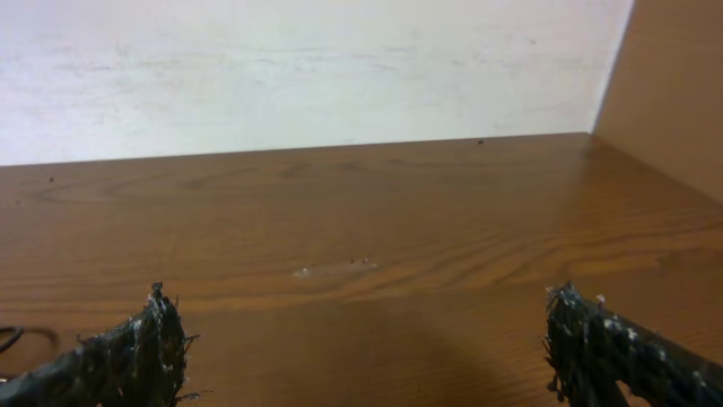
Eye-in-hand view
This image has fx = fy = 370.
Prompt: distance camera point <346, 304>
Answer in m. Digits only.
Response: 0.317

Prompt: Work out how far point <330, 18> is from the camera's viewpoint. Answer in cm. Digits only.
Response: 51.3

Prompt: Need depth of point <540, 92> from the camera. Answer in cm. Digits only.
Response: 60.8

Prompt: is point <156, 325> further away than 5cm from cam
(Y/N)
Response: Y

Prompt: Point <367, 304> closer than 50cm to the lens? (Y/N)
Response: Y

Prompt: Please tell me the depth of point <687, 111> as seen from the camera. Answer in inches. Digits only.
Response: 19.2

